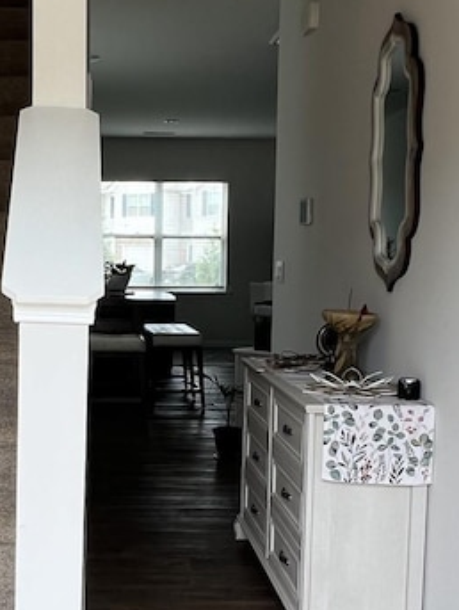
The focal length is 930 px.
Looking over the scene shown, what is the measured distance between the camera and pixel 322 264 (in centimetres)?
417

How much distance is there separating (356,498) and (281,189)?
2634 millimetres

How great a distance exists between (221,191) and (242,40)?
5.60 m

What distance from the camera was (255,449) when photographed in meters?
3.66

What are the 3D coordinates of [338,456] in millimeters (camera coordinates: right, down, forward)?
(314, 445, 2729)

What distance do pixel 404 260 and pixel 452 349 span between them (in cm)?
46

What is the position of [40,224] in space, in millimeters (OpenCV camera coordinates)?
(-343, -143, 1656)

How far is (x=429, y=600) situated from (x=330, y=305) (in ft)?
4.96

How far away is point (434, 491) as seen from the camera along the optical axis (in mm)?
2795

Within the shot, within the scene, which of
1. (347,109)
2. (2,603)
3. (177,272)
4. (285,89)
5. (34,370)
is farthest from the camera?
(177,272)

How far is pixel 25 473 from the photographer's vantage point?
1590 millimetres

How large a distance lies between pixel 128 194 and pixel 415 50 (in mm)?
8806

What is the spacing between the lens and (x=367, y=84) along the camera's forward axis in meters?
3.58

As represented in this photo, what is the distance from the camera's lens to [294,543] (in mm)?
2900

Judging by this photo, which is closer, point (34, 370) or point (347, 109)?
point (34, 370)

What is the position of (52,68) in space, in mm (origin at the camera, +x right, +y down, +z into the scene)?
(-367, -485, 1910)

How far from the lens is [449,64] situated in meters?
2.77

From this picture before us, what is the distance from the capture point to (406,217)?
3040mm

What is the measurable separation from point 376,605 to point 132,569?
41.0 inches

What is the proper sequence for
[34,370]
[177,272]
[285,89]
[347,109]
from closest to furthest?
[34,370] → [347,109] → [285,89] → [177,272]

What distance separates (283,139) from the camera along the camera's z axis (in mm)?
5089

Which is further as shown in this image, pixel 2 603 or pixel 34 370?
pixel 2 603
